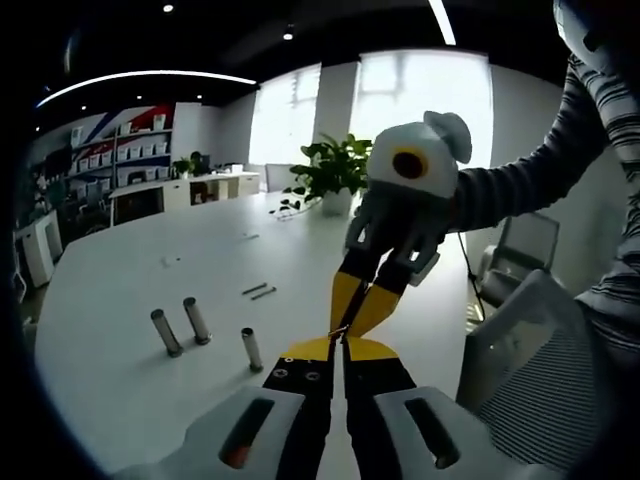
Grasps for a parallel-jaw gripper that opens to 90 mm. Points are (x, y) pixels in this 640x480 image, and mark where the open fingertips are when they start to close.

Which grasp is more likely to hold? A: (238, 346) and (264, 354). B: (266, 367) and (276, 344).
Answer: A

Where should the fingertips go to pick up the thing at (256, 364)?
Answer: [[246, 361], [257, 339]]

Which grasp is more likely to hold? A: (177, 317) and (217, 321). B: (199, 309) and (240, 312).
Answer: A

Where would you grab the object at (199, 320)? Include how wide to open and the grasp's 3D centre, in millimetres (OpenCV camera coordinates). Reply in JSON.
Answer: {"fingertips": [[182, 325], [210, 316]], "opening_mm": 41, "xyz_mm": [-174, 98, 215]}

